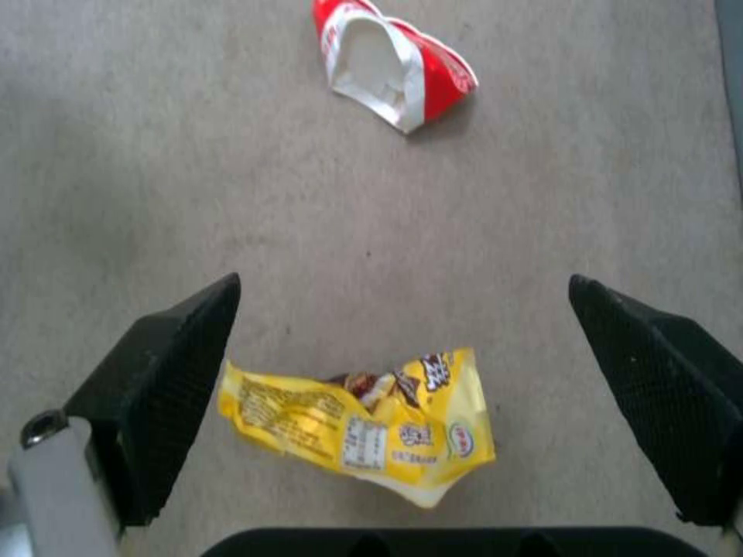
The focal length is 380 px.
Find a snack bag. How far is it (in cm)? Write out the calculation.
Location: (406, 430)
Edges: (248, 438), (489, 425)
Size in pixels = √((489 − 248)² + (438 − 425)²) = 241 px
True size ≈ 16.5 cm
Depth = focal length × true size / size in pixels = 380 × 16.5 / 241 = 26.0 cm
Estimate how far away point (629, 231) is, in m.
0.37
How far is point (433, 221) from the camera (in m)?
0.34
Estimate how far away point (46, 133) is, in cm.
30.3
